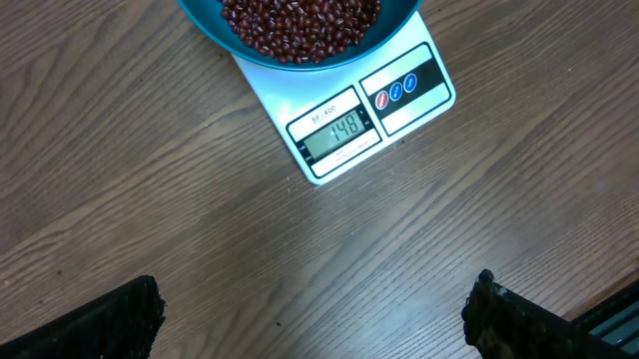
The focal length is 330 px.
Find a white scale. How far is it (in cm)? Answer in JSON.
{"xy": [342, 110], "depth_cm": 27.9}
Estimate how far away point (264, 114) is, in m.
0.295
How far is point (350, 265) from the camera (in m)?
0.316
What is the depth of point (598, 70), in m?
0.311
